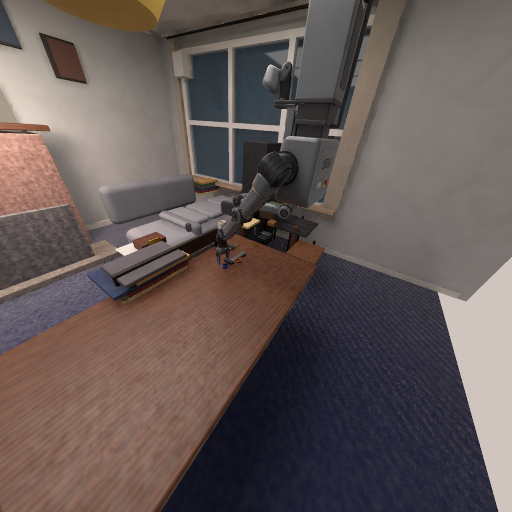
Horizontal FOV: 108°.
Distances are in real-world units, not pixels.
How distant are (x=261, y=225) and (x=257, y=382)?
2.018m

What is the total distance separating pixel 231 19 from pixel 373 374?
14.686 ft

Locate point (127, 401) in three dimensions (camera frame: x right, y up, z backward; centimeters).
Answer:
(-50.3, -57.0, -72.1)

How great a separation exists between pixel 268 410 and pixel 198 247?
4.384 ft

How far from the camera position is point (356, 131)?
2177mm

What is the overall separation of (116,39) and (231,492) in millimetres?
5240

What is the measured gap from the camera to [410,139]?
2.061 metres

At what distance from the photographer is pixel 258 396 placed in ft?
4.557

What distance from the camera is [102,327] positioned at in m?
0.970

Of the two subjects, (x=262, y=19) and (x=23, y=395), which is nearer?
(x=23, y=395)

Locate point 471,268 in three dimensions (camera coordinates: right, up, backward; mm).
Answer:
(2634, -153, -2252)

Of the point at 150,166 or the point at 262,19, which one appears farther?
the point at 150,166

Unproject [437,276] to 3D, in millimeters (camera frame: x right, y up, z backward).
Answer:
(2439, -275, -2475)

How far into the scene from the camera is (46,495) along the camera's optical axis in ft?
1.739

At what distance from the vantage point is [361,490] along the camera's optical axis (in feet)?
3.445

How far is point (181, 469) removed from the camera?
589 millimetres

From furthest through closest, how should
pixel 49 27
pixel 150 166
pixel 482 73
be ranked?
pixel 150 166
pixel 49 27
pixel 482 73

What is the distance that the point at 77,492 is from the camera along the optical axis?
0.538 m

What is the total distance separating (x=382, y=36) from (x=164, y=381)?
324.7 cm

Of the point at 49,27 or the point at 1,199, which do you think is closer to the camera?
the point at 1,199

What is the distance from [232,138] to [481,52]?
282.2 centimetres

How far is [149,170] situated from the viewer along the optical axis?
379.3 cm

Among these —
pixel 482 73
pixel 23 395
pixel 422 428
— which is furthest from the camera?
pixel 482 73
